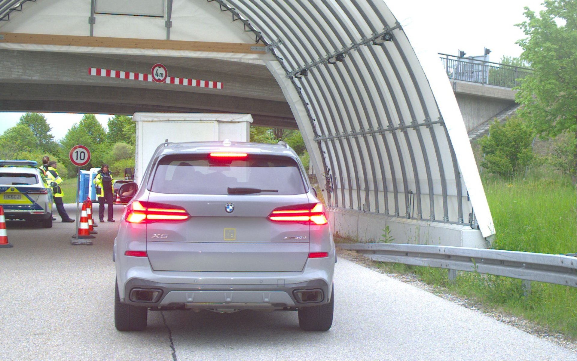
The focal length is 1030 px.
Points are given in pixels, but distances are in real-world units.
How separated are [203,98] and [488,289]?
3493 centimetres

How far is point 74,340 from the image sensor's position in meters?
8.97

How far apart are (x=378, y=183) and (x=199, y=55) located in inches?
240

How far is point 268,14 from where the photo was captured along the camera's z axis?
81.8ft

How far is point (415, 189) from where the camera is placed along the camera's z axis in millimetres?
20506

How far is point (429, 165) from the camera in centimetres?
1962

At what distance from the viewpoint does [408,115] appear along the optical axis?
64.8 feet

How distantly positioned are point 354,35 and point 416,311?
1044 centimetres

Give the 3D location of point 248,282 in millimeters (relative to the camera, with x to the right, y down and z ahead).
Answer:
(-313, 863, 8478)

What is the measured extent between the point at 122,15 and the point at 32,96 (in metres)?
17.1

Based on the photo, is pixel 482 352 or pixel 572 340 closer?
pixel 482 352

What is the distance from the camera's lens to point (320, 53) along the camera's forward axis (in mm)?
23708

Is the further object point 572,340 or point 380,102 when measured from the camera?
point 380,102

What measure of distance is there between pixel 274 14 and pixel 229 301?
16452mm

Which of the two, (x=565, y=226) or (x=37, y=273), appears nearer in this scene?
(x=37, y=273)

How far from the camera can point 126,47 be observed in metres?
25.7

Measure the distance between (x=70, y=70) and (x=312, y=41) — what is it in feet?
51.8

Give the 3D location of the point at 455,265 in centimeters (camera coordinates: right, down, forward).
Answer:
(224, 117, 1367)

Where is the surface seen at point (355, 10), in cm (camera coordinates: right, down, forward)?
(131, -311, 1948)

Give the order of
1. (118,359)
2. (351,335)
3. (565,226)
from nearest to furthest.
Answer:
(118,359) < (351,335) < (565,226)

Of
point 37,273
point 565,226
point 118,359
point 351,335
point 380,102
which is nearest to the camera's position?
point 118,359

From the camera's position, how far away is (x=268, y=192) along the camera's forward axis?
29.5 ft

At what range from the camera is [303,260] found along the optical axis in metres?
8.72
